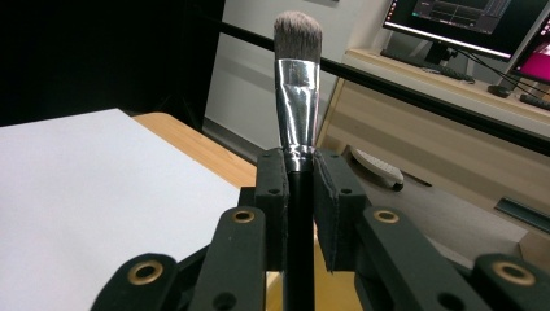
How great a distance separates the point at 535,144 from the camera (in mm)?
741

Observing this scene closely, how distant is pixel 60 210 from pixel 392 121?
1.227 m

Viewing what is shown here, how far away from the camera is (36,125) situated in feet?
1.345

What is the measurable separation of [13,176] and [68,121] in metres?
0.150

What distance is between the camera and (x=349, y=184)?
0.076 metres

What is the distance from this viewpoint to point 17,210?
0.279 metres

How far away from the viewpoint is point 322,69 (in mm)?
1027

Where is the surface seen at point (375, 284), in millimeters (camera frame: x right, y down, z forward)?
(23, 29, 63)

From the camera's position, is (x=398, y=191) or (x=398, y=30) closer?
(x=398, y=30)

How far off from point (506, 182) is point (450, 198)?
841 millimetres

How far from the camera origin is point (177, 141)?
0.506 meters

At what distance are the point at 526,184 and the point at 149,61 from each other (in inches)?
61.92

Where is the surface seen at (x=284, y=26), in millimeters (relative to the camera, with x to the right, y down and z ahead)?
(4, -45, 99)

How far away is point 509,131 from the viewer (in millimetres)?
775

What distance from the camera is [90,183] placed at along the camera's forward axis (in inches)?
13.23

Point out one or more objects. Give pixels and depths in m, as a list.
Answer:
- makeup brush [297, 83]: 0.093 m

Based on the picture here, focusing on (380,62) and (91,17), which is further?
(380,62)
